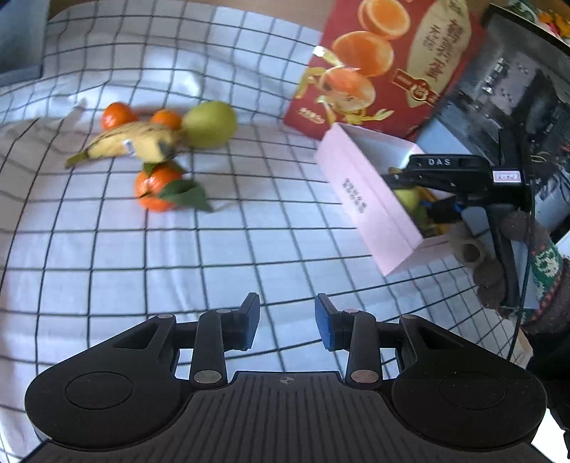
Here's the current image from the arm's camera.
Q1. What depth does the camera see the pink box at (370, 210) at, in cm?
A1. 28.6 centimetres, roughly.

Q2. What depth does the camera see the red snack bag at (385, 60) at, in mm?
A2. About 307 millimetres.

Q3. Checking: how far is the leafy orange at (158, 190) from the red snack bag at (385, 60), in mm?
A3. They're about 348 millimetres apart.

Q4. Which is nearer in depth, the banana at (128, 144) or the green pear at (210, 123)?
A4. The banana is the nearer one.

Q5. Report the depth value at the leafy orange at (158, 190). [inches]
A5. Approximately 7.7 inches.

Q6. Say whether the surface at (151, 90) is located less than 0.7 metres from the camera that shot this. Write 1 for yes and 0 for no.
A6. 1

